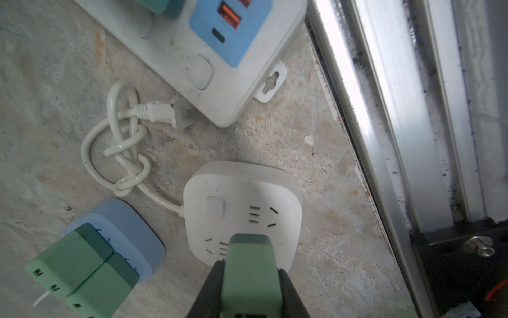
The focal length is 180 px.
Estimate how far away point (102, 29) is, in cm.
13.6
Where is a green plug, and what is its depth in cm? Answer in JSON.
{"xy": [64, 265], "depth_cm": 15.8}
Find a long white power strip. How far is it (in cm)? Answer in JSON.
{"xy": [219, 85], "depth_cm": 10.6}
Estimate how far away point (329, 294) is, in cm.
20.0
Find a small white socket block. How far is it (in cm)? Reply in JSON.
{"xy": [258, 191], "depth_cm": 13.0}
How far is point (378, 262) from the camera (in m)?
0.170
